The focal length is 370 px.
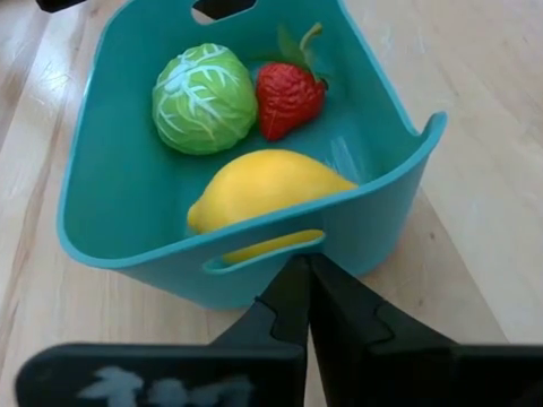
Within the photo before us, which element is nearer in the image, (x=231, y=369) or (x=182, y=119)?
(x=231, y=369)

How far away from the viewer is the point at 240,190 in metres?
0.12

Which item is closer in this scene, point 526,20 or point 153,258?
point 153,258

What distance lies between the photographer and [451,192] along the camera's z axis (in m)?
0.14

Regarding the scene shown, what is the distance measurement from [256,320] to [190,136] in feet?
0.36

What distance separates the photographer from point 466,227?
0.434 feet

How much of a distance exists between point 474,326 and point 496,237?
1.29 inches

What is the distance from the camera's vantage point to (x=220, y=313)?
0.14 meters

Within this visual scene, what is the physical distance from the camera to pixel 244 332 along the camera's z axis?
0.06 meters

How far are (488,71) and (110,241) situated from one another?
17.7 centimetres

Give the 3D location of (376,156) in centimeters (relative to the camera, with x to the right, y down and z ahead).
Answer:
(4.0, -1.8, 14.1)

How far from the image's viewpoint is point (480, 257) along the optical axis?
12.5 cm

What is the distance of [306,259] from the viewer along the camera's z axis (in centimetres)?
9.9

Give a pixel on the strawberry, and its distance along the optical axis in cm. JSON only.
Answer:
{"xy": [289, 93], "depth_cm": 15.9}

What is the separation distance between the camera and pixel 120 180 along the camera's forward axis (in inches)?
5.42

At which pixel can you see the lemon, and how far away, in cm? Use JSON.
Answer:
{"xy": [259, 195], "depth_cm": 11.7}

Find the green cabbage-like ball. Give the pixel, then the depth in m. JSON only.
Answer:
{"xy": [205, 98], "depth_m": 0.153}

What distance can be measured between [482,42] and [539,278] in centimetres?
12.3

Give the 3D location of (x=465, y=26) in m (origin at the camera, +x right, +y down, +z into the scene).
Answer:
(0.101, -0.092, 0.190)
